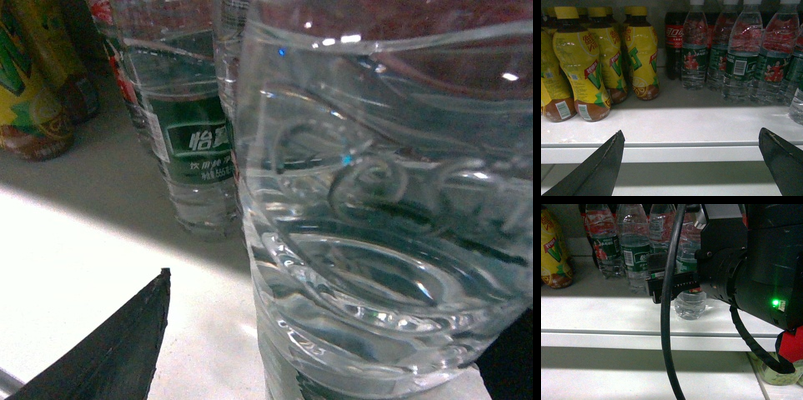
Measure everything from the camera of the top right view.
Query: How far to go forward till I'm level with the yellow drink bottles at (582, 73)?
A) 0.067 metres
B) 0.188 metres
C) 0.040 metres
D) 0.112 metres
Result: B
